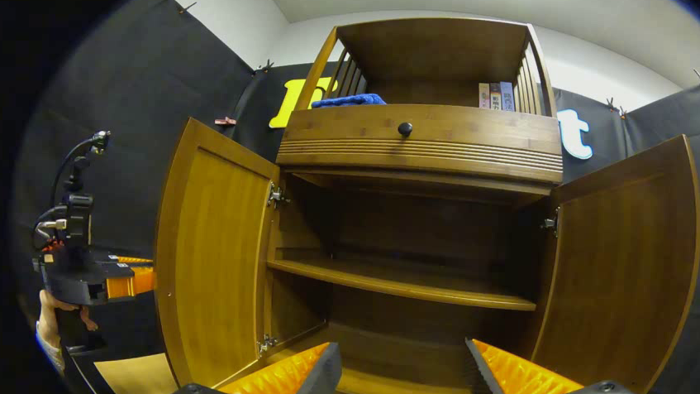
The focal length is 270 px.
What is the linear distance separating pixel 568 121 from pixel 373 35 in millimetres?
916

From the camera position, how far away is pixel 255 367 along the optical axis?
0.456m

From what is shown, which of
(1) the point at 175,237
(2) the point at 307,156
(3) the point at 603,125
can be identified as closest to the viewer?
(1) the point at 175,237

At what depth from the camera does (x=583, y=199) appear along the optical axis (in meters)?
0.256

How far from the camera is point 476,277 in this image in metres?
0.609

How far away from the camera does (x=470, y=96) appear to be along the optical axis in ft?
2.801

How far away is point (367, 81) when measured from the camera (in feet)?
3.377

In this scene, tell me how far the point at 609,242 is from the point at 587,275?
6.5cm

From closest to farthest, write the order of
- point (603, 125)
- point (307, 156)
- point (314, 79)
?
point (307, 156)
point (314, 79)
point (603, 125)

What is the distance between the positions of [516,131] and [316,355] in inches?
19.10

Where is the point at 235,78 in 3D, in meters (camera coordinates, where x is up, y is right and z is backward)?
(0.707, -0.623, -1.175)

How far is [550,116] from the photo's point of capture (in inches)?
15.64

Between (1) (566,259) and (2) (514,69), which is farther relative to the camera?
(2) (514,69)

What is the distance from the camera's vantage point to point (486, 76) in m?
0.795

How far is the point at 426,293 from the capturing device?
1.286ft

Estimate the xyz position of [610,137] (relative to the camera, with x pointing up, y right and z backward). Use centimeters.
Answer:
(37.8, 117.5, -76.1)

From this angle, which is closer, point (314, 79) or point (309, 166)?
point (309, 166)

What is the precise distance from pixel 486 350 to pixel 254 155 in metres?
0.503

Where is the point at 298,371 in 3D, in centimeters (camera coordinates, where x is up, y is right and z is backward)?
(-9.3, -3.0, -10.2)

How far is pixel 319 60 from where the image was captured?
2.288 ft

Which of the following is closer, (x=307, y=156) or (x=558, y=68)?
(x=307, y=156)

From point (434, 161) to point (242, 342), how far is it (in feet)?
1.821

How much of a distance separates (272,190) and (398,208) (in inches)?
16.46
